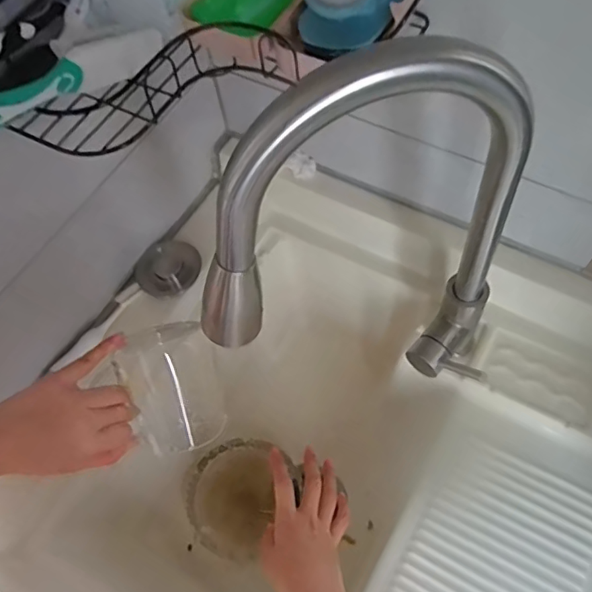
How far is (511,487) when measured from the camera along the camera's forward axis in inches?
22.43

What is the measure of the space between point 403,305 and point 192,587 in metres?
0.46

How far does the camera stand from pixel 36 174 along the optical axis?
1.666ft

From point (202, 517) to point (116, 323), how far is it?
0.947 feet

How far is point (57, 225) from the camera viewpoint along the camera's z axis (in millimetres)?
558

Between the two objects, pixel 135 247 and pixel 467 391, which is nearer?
pixel 467 391

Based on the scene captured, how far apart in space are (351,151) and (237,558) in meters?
0.56

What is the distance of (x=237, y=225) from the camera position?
34.8 centimetres

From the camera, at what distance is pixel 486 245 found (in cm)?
45.5

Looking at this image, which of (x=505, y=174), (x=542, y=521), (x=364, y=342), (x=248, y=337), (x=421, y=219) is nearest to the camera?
(x=505, y=174)

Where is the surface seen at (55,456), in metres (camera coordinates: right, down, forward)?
(-0.183, 0.123, 0.397)

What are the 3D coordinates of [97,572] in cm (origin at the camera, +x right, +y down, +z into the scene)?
(-23.1, 32.3, 59.8)

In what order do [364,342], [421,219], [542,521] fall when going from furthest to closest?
[364,342], [421,219], [542,521]

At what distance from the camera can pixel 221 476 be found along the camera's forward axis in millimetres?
730

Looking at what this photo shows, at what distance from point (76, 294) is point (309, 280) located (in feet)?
1.12

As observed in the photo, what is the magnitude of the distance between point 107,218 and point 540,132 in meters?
0.47

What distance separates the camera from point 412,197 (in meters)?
0.64

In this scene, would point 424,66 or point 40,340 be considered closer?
point 424,66

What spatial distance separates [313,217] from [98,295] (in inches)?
11.91

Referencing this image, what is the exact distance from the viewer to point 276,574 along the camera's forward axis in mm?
451

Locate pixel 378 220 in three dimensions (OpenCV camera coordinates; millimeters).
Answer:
(107, -97, 688)

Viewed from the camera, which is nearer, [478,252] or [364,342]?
[478,252]

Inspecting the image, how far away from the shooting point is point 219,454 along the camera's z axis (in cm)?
75.4
